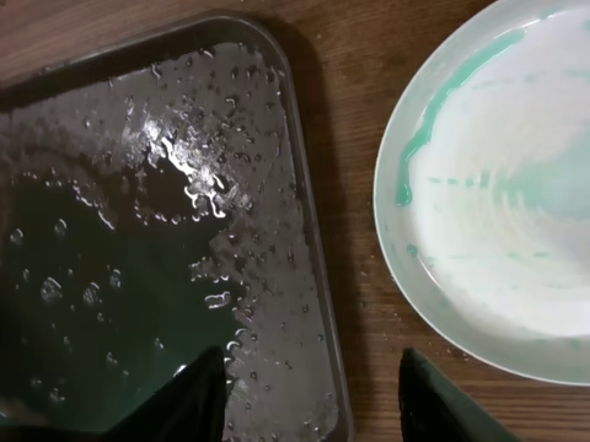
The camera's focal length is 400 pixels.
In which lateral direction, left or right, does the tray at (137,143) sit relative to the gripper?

left

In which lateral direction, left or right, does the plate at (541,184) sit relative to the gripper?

right

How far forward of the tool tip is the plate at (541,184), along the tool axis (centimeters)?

about 11.9 centimeters

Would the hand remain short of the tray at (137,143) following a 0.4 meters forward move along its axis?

no

